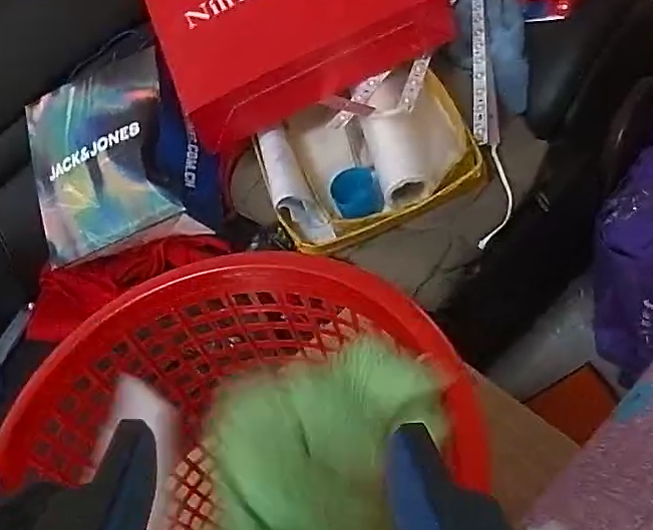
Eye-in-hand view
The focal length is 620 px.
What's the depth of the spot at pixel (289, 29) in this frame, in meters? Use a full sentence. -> The spot at pixel (289, 29) appears at a camera distance of 0.708 m.
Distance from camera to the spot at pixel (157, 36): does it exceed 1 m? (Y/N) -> N
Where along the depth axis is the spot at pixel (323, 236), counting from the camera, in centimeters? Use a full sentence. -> In this image, the depth of the spot at pixel (323, 236) is roughly 69.5 cm.
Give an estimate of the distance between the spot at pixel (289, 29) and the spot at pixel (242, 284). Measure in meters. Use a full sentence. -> In the real scene, the spot at pixel (289, 29) and the spot at pixel (242, 284) are separated by 0.527 m, point to point.
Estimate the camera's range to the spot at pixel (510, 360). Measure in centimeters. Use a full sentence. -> The spot at pixel (510, 360) has a depth from the camera of 85.1 cm.
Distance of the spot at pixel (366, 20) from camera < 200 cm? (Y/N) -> Y
